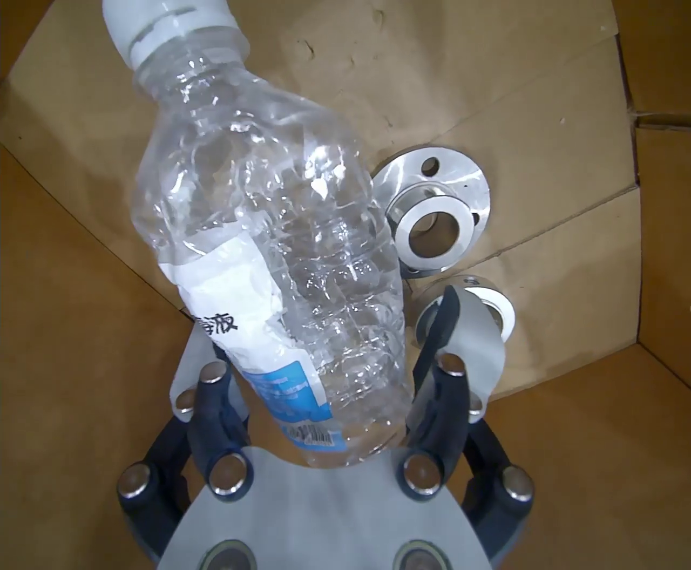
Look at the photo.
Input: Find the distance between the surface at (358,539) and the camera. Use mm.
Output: 55
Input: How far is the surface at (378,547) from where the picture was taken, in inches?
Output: 2.1
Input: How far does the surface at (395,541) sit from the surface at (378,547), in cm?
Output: 0.4
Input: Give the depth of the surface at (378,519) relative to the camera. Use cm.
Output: 5.7
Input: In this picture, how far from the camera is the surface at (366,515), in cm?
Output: 5.7
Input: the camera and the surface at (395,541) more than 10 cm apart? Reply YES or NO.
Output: NO
